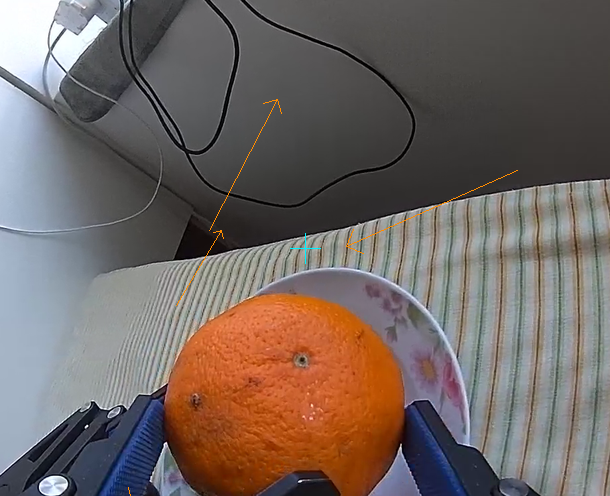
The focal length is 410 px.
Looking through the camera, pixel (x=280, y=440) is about 0.089 metres away.
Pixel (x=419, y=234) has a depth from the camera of 0.224 metres.
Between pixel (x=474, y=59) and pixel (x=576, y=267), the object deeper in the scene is pixel (x=474, y=59).
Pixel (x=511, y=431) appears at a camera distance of 0.142 metres.
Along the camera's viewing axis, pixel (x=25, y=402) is 0.443 metres out.
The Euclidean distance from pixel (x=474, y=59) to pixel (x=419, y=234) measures 0.224 metres.
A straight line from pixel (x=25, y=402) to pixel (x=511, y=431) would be 0.574 metres long.
